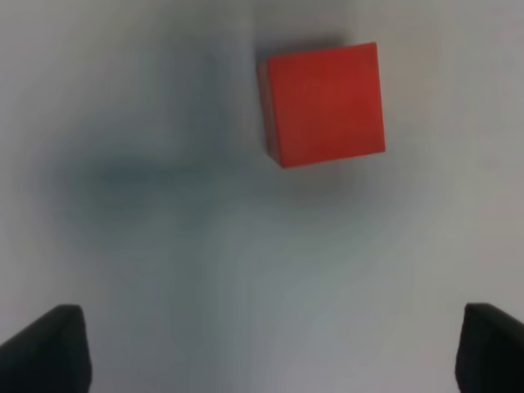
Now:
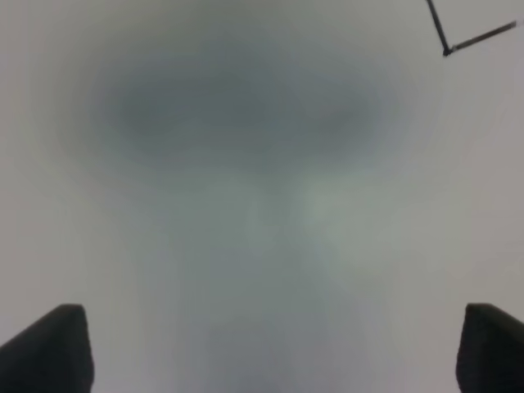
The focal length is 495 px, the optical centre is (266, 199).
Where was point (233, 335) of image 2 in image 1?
out of view
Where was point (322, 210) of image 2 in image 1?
out of view
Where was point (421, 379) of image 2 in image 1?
[388, 67]
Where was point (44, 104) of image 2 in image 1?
out of view
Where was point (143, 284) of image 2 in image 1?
out of view
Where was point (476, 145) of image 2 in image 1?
out of view
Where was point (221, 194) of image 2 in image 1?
out of view
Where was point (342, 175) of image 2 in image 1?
out of view
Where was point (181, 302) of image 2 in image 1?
out of view
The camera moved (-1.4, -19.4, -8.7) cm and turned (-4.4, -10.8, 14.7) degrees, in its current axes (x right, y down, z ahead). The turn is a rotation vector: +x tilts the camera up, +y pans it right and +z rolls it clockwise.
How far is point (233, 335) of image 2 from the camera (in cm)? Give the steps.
Same point in image 1: out of view, so can't triangulate
Estimated depth ≈ 28.4 cm
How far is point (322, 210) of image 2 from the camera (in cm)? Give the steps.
Same point in image 1: out of view, so can't triangulate
Estimated depth ≈ 26.5 cm
